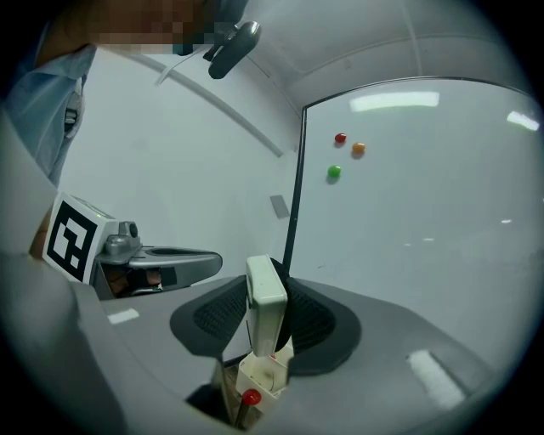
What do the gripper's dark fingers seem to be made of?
Black rubber or plastic
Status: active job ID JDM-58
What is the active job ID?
The active job ID is JDM-58.
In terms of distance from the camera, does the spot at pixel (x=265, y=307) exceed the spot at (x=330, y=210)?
No
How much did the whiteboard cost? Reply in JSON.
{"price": null, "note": "can't tell from the photo"}
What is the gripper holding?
It is holding a pale, cream-coloured rectangular object between its dark fingers.
